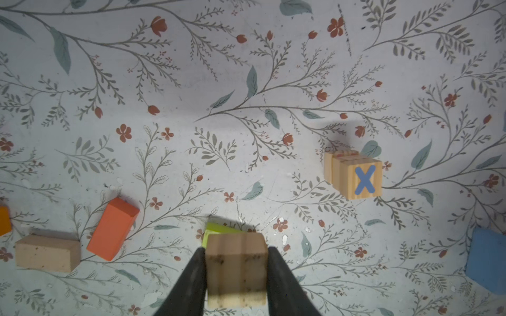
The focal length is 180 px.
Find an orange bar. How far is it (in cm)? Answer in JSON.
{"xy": [120, 213], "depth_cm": 18.8}
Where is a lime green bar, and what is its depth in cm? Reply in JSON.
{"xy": [213, 228], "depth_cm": 19.7}
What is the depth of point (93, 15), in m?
0.169
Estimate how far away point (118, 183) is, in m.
0.198
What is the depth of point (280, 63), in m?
0.178
